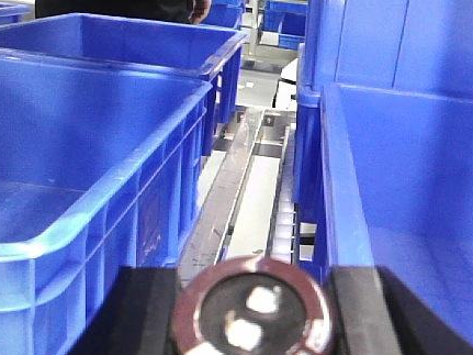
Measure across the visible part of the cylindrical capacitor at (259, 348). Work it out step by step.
Real size ≈ 2.4 cm
Endpoints: (178, 348), (330, 348)
Apparent size = 330 - 178 = 152 px
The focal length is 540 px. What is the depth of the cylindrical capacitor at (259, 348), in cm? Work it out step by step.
Distance = focal length * real size / apparent size = 540 * 2.4 / 152 = 8.5 cm
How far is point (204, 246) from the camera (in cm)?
53.6
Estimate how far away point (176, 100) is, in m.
0.612
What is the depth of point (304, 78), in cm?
64.7
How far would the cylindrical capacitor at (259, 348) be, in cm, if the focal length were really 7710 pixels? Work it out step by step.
Distance = focal length * real size / apparent size = 7710 * 2.4 / 152 = 121.7 cm
